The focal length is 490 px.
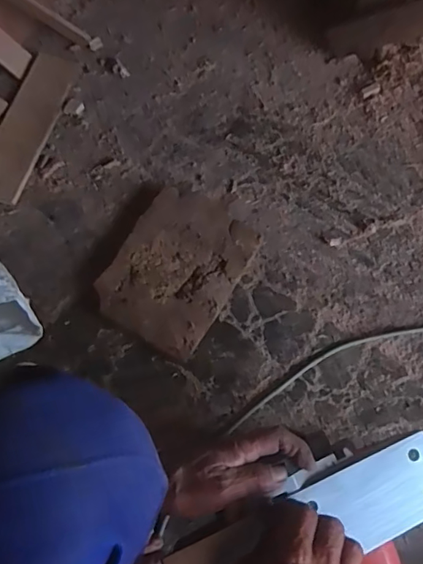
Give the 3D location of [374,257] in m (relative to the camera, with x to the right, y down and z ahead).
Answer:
(0.239, -0.033, 0.726)

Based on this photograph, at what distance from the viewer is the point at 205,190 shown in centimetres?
77.6

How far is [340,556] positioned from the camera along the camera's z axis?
1.155ft

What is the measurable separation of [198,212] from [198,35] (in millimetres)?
392

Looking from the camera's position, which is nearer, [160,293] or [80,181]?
[160,293]

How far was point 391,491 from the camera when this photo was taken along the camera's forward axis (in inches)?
17.23

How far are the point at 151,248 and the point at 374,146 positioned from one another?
408mm

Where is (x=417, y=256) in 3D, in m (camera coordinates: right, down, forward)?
(0.305, -0.034, 0.729)

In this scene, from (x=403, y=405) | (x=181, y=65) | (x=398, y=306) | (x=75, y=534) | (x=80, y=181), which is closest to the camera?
(x=75, y=534)

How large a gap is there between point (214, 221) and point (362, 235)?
222 mm

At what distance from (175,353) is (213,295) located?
0.310 ft

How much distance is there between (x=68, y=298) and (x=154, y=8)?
59.3 cm

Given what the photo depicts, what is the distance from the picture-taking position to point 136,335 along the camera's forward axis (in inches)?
25.80

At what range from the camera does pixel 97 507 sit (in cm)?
19.5

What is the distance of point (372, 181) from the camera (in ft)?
2.601

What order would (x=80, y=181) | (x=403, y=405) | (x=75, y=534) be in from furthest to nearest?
(x=80, y=181) > (x=403, y=405) > (x=75, y=534)

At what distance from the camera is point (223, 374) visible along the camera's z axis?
63.7 cm

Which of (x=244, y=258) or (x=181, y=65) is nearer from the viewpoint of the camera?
(x=244, y=258)

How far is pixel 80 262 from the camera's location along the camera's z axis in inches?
27.99

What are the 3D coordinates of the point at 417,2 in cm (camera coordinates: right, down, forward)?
(30.2, -40.4, 76.3)

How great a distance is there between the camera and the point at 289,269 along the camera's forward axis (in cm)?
70.6

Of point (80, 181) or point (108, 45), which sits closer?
point (80, 181)

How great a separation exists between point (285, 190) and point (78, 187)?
320mm
